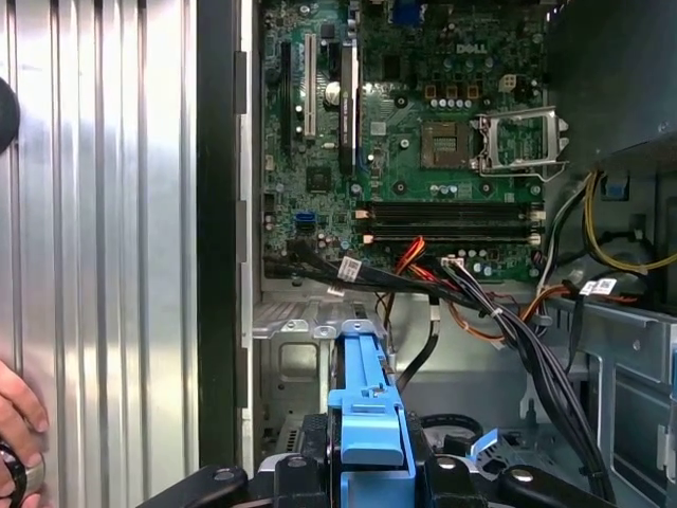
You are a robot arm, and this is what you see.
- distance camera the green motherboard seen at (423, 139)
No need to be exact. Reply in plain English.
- It's roughly 0.36 metres from the lens.
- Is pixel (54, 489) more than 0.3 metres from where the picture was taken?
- yep
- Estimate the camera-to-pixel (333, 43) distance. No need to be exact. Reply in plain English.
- Pixel (333, 43) sits about 0.35 metres away.
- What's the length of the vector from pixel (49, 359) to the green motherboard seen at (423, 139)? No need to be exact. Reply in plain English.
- Just about 0.40 metres.
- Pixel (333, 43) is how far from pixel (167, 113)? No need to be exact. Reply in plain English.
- Looks like 0.16 metres.
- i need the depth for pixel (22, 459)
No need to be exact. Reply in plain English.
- 0.37 metres from the camera.
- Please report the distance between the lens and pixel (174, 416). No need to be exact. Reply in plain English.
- Its depth is about 0.39 metres.
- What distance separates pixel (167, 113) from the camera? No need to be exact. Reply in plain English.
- About 0.38 metres from the camera.
